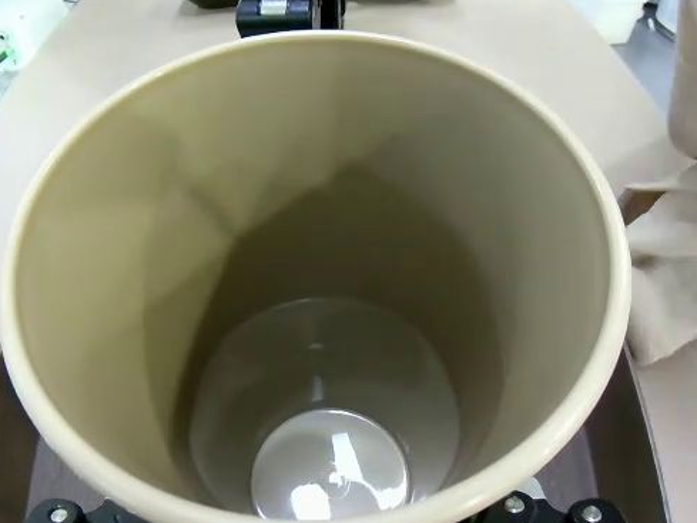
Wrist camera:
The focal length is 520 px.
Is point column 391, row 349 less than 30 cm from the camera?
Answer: yes
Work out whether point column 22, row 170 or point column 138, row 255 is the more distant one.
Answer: point column 22, row 170
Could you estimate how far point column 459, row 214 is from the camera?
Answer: 12.4 cm
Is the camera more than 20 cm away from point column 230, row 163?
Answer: no
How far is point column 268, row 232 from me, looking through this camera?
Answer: 14.1 cm
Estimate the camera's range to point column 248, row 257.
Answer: 14.4 cm
